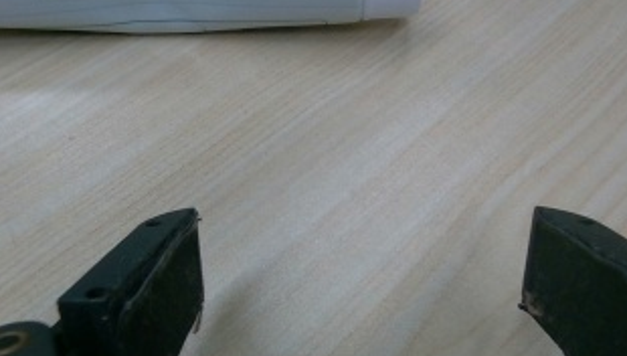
Q1. Does pixel <120, 233> fall at a range of less than 8cm from the camera? Yes or no?
A1. no

Q2. Does pixel <59, 98> fall at a range of less than 20cm from the camera? Yes or no?
A2. yes

Q3. Does pixel <296, 17> fall at a range of less than 20cm from the camera? Yes or no?
A3. yes

Q4. Does pixel <23, 92> fall at a range of less than 19cm from the camera? Yes or no?
A4. yes

Q5. Does pixel <506, 261> fall at a range of less than 7cm from the camera? Yes or no?
A5. no

Q6. Does pixel <75, 136> fall at a range of less than 7.7cm from the camera? Yes or no?
A6. no

Q7. distance from camera to pixel <593, 296>? Round it.
A7. 7cm

Q8. what's the real distance pixel <120, 233> to pixel <506, 261>
Round it.
A8. 11cm

